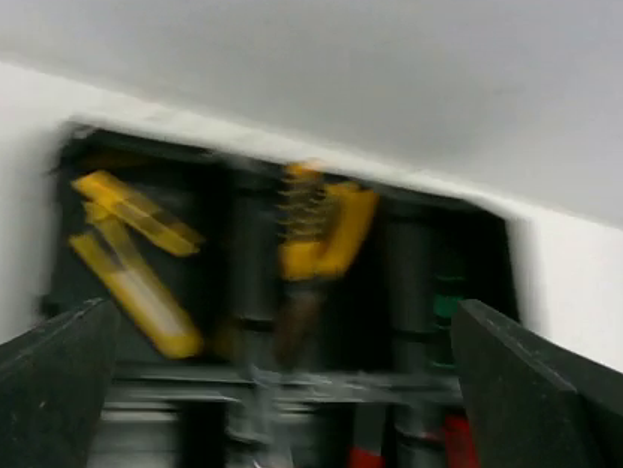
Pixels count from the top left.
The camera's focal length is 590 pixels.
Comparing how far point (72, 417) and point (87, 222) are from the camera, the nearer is point (72, 417).
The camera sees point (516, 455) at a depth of 106 millimetres.
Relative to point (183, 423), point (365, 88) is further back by 64 millimetres.
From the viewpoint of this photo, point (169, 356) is 399 millimetres away.
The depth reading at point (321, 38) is 403 millimetres.
